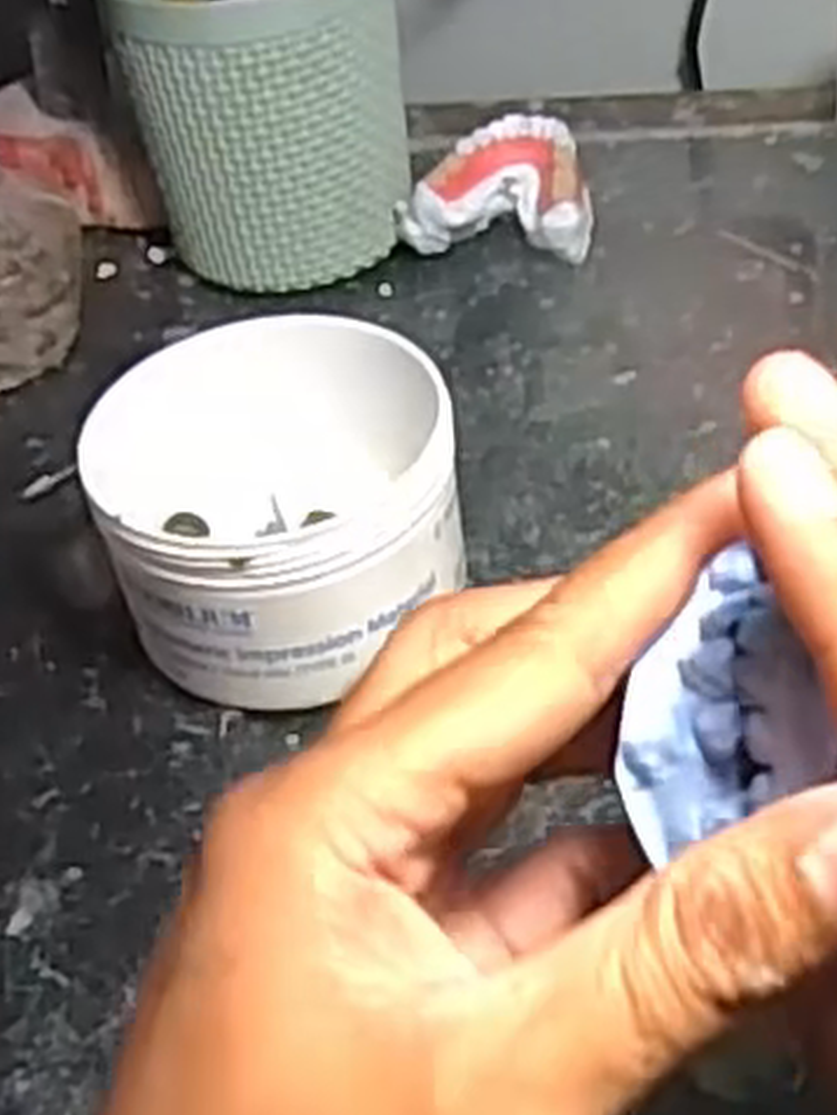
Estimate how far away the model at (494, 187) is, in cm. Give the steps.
Opposite edges: (397, 210), (593, 210)
Physical span ≈ 7.0 cm
Span in the image = 593 − 397 = 196 px
Focal length ≈ 1530 px
Depth = focal length × physical span / span in the image = 1530 × 7.0 / 196 = 54.6 cm
